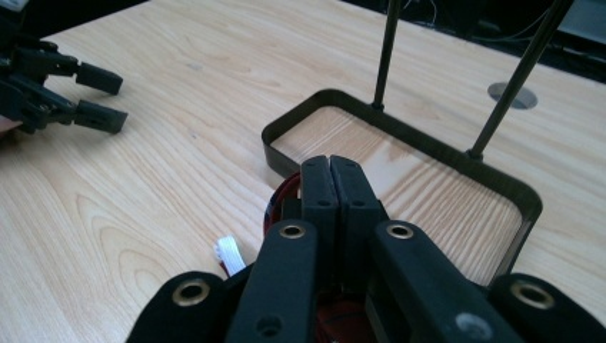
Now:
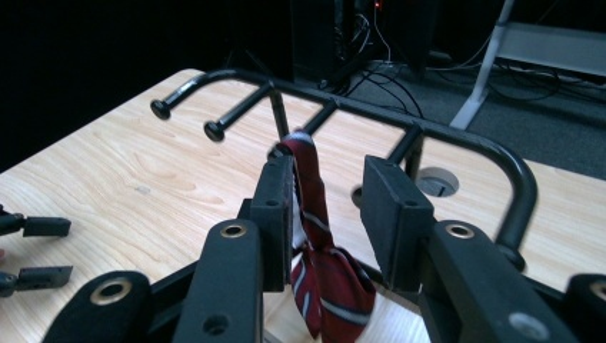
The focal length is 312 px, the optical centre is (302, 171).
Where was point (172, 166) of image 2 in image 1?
[225, 50]
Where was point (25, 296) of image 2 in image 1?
[75, 139]
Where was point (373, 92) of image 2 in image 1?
hidden
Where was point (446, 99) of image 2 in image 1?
hidden
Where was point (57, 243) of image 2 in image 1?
[106, 101]
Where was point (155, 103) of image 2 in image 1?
out of view
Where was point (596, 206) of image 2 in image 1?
out of view
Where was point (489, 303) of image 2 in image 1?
on the gripper
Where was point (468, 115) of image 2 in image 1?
hidden
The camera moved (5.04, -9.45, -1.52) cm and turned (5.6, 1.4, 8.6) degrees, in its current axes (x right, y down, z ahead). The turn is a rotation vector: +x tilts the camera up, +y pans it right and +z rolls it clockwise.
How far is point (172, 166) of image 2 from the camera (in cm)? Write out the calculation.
Match in image 1: (225, 50)
Lens distortion: small
Without the rotation = (225, 50) rotated by (-5.6, -1.4, -8.6) degrees = (205, 96)
Disparity in y = 96 - 166 = -70 px
Pixels from centre = 96 - 171 = -75 px
Depth = (focal length × move down - pixels from centre × move ahead) / disparity = (312 × (-9.45) - (-75) × (-1.52)) / (-70) = (-2948.4 - 114) / (-70) = -3062.4 / (-70) = 43.7 cm
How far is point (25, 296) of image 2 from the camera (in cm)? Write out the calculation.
Match in image 1: (75, 139)
Lens distortion: small
Without the rotation = (75, 139) rotated by (-5.6, -1.4, -8.6) degrees = (63, 205)
Disparity in y = 205 - 296 = -91 px
Pixels from centre = 205 - 171 = 34 px
Depth = (focal length × move down - pixels from centre × move ahead) / disparity = (312 × (-9.45) - 34 × (-1.52)) / (-91) = (-2948.4 - (-51.68)) / (-91) = -2896.72 / (-91) = 31.8 cm
